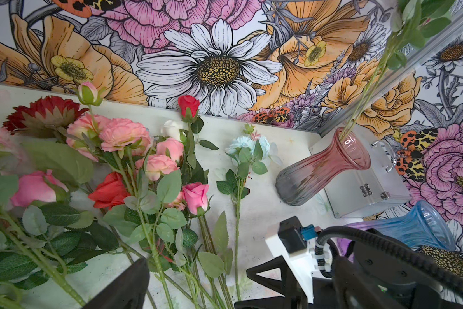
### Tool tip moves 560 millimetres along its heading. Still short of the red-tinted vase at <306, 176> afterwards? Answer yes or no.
No

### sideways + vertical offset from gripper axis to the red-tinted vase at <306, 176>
153 millimetres right; 148 millimetres down

